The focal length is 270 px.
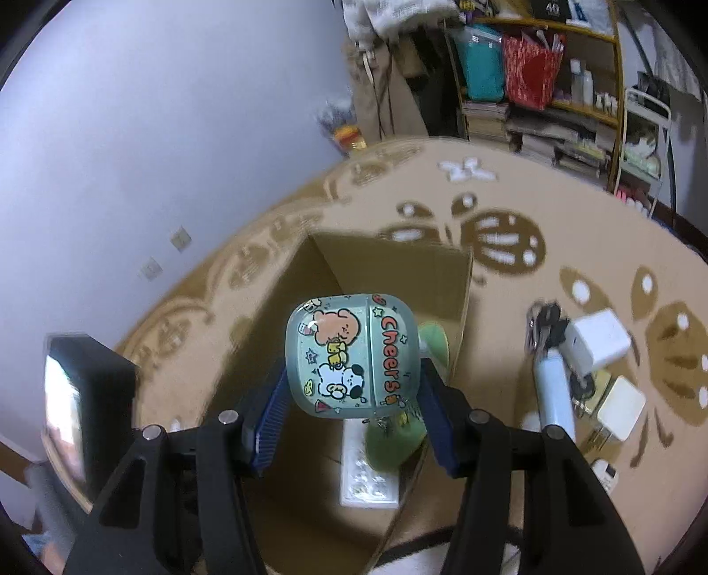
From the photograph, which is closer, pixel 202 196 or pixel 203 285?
pixel 203 285

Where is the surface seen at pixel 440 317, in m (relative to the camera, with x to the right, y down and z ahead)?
(0.087, 0.023, 0.260)

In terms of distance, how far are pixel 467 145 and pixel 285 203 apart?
15.79 inches

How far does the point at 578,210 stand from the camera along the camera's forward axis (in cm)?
28.4

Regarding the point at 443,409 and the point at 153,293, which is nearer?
the point at 443,409

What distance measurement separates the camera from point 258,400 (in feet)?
0.280

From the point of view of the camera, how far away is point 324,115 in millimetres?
1053

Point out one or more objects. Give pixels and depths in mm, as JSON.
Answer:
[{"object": "green cartoon case", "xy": [351, 353], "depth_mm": 99}]

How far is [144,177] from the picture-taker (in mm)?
807

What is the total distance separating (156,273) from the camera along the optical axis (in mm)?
1033

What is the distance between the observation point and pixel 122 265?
0.901m

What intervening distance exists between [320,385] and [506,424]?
18.8 cm

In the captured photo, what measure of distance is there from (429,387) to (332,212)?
0.386 meters

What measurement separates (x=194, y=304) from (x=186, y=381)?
0.153 metres

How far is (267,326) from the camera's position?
0.678 feet

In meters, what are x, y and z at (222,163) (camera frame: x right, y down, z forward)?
(-0.566, -0.567, 0.994)

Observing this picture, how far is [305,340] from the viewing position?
104mm

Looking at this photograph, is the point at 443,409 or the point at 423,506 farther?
the point at 423,506
